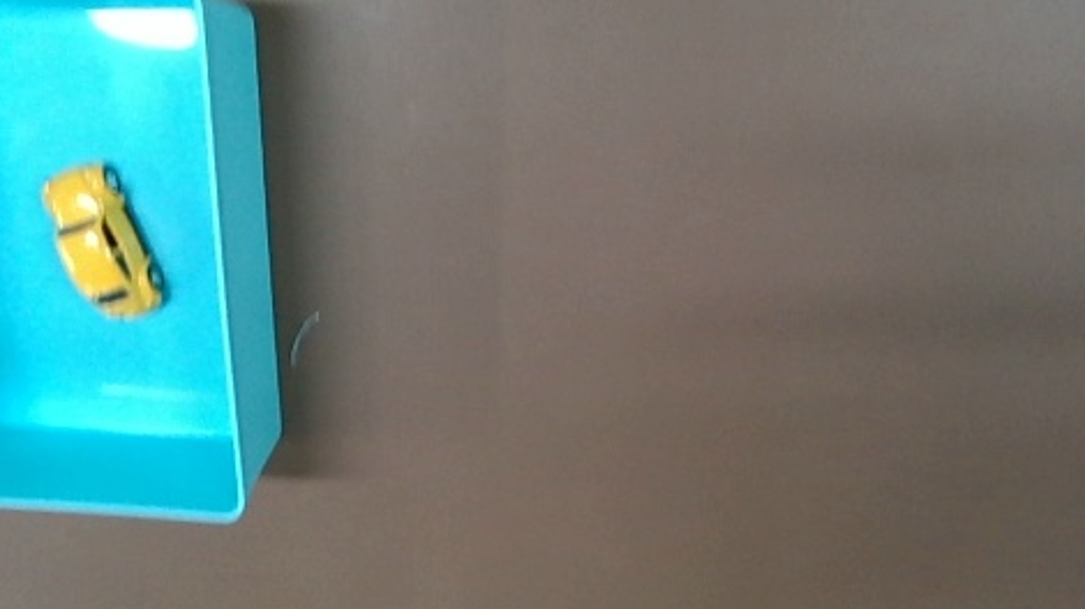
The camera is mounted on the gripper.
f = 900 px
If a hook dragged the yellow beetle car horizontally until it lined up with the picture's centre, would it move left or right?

Right.

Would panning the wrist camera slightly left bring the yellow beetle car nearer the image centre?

Yes.

